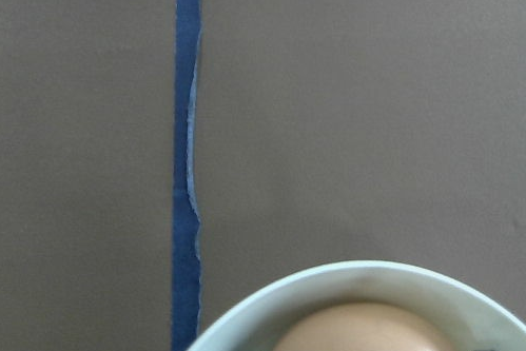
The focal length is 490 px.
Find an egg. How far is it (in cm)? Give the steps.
Position in the image: (358, 329)
Opposite edges: (289, 330), (437, 330)
Apparent size = 437 - 289 = 148 px
Actual size ≈ 4.7 cm
Depth = focal length * actual size / apparent size = 490 * 4.7 / 148 = 15.6 cm
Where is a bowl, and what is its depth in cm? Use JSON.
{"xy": [475, 324], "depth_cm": 16.5}
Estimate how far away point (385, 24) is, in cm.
20.2
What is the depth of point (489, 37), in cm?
20.5
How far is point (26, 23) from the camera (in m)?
0.189
